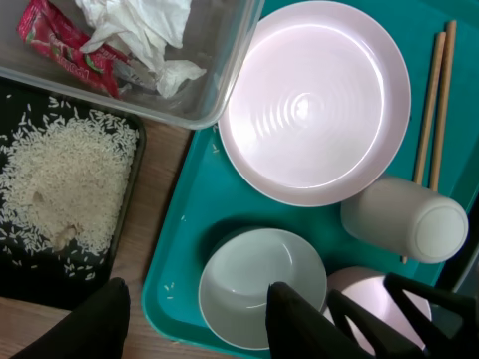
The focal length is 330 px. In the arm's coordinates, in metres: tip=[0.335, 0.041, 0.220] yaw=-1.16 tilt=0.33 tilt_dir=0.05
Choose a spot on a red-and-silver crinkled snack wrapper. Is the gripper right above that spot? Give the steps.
Red-and-silver crinkled snack wrapper: at (46, 30)
Where the gripper would land: (172, 179)
Error right in the image ~ -0.096 m
Error up in the image ~ 0.121 m
Image right, in the arm's axes = (cos(yaw), sin(yaw)) = (cos(-1.16), sin(-1.16)) = (0.399, -0.917)
Image up, in the arm's axes = (-sin(yaw), cos(yaw)) = (0.917, 0.399)
Move = error right * image right + error up * image up = -0.096 * (0.399, -0.917) + 0.121 * (0.917, 0.399) = (0.073, 0.136) m
New position = tip + move = (0.335, 0.041) + (0.073, 0.136) = (0.408, 0.177) m
Distance to move = sqrt(0.073**2 + 0.136**2) = 0.154 m
Lined up (within 0.02 m)? 0.154 >= 0.02, so no
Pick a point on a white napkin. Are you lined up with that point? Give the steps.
White napkin: at (140, 25)
Where the gripper would land: (172, 179)
Error right in the image ~ -0.026 m
Error up in the image ~ 0.128 m
Image right, in the arm's axes = (cos(yaw), sin(yaw)) = (cos(-1.16), sin(-1.16)) = (0.399, -0.917)
Image up, in the arm's axes = (-sin(yaw), cos(yaw)) = (0.917, 0.399)
Move = error right * image right + error up * image up = -0.026 * (0.399, -0.917) + 0.128 * (0.917, 0.399) = (0.107, 0.075) m
New position = tip + move = (0.335, 0.041) + (0.107, 0.075) = (0.442, 0.116) m
Distance to move = sqrt(0.107**2 + 0.075**2) = 0.131 m
Lined up (within 0.02 m)? 0.131 >= 0.02, so no
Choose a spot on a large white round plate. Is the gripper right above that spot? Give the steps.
Large white round plate: at (314, 120)
Where the gripper would land: (172, 179)
Error right in the image ~ 0.139 m
Error up in the image ~ 0.059 m
Image right, in the arm's axes = (cos(yaw), sin(yaw)) = (cos(-1.16), sin(-1.16)) = (0.399, -0.917)
Image up, in the arm's axes = (-sin(yaw), cos(yaw)) = (0.917, 0.399)
Move = error right * image right + error up * image up = 0.139 * (0.399, -0.917) + 0.059 * (0.917, 0.399) = (0.110, -0.104) m
New position = tip + move = (0.335, 0.041) + (0.110, -0.104) = (0.445, -0.063) m
Distance to move = sqrt(0.110**2 + (-0.104)**2) = 0.151 m
Lined up (within 0.02 m)? 0.151 >= 0.02, so no
